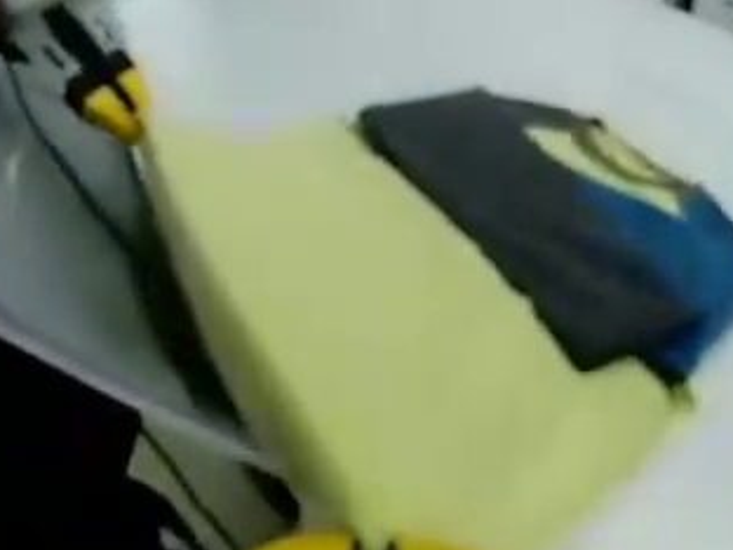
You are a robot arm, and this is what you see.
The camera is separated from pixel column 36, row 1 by 23.7cm.
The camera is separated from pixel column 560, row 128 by 40.9cm.
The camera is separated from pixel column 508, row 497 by 17.8cm.
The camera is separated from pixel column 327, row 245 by 29.3cm.
